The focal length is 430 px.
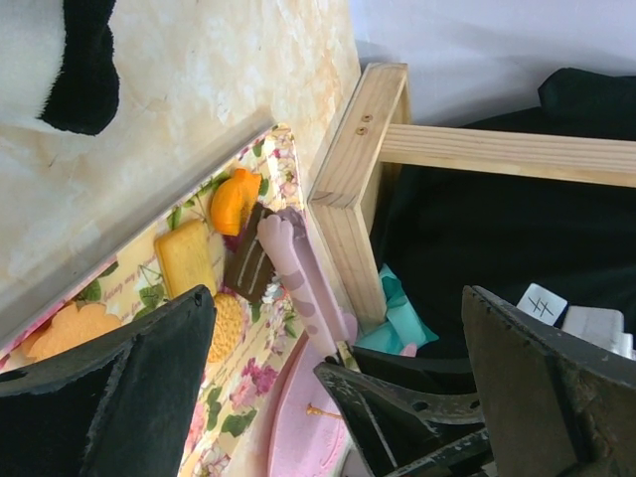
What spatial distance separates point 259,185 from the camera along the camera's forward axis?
1.138ft

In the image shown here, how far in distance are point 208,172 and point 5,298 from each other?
0.461 ft

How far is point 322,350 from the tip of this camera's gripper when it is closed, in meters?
0.145

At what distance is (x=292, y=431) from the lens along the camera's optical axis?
49.0cm

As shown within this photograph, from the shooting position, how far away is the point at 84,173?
0.676ft

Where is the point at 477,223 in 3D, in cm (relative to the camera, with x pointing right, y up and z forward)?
(23.3, 2.2, 61.6)

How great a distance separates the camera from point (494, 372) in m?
0.115

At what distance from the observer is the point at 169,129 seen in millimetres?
252

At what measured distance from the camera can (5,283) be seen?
0.180m

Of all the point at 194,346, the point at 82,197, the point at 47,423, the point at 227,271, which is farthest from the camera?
the point at 227,271

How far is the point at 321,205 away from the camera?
439mm

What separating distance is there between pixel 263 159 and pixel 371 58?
28.9cm

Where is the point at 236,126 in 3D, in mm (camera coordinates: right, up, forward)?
(-59, 80, 311)

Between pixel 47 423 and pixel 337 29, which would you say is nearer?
pixel 47 423

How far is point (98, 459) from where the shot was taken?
7.9cm

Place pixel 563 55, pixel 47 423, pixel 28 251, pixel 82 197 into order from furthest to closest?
1. pixel 563 55
2. pixel 82 197
3. pixel 28 251
4. pixel 47 423

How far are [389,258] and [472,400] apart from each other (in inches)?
19.04

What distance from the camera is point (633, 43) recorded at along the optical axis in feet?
1.466

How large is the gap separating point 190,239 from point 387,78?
1.211ft

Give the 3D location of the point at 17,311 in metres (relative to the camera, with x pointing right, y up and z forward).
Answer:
(-0.127, -0.031, 0.186)

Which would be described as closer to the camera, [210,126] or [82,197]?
[82,197]

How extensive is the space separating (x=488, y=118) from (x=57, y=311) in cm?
54.2

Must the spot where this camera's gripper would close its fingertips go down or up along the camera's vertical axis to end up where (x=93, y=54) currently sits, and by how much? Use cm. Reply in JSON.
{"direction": "up", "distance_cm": 9.3}

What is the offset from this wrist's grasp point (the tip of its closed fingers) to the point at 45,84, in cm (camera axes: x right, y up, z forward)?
(-10.6, 7.5, 1.0)

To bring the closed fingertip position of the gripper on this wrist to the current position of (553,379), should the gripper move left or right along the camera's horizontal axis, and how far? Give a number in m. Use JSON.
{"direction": "right", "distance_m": 0.040}

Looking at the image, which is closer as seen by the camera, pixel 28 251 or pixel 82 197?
pixel 28 251

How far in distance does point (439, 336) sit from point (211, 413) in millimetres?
388
